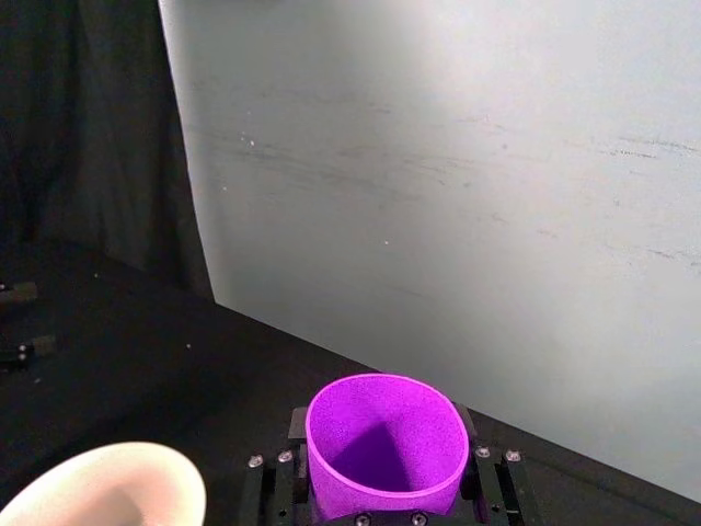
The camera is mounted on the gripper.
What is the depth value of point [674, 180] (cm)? ~56.1 cm
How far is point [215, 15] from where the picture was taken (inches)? ~32.2 in
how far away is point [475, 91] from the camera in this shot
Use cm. ~64.1 cm
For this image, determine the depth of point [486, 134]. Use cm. ~65.5 cm
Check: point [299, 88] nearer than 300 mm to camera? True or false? false
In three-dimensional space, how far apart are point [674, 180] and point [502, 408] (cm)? ~48.7 cm
